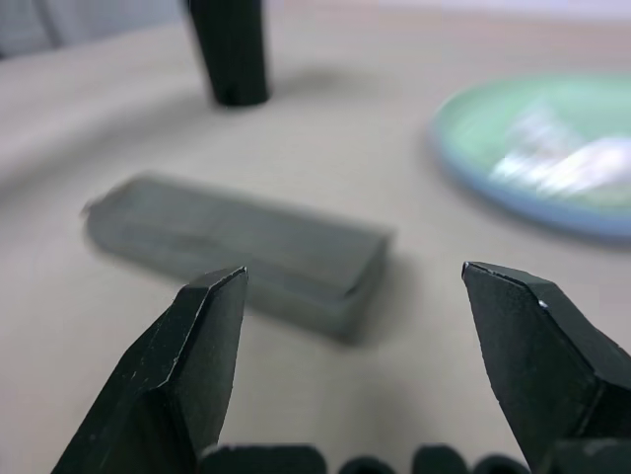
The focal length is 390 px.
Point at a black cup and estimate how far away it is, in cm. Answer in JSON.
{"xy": [229, 50], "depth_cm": 33.6}
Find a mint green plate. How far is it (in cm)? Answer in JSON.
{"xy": [483, 120], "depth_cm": 27.6}
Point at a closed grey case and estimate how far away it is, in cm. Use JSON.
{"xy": [238, 252], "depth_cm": 16.4}
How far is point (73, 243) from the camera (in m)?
0.227
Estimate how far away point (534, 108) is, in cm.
28.9
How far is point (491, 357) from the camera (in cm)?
8.7
